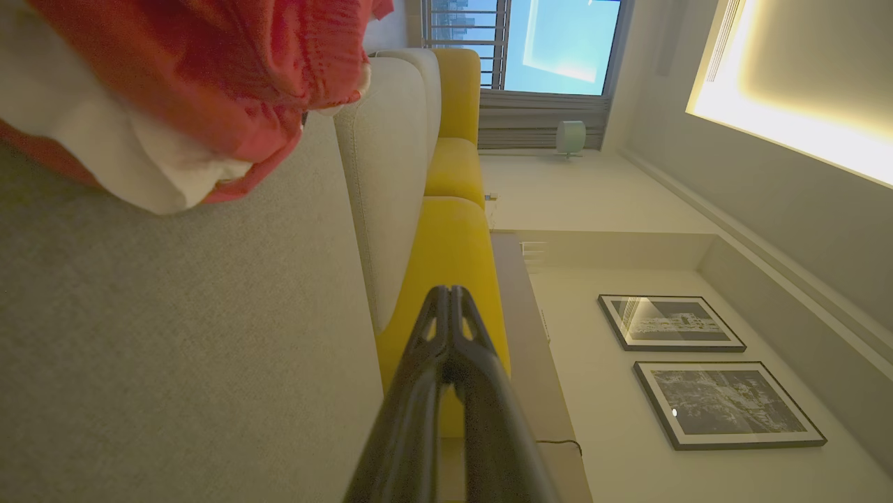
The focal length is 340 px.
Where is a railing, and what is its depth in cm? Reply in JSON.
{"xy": [466, 23], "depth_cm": 343.2}
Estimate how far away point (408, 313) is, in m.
0.993
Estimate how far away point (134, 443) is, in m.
0.139
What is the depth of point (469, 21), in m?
3.421
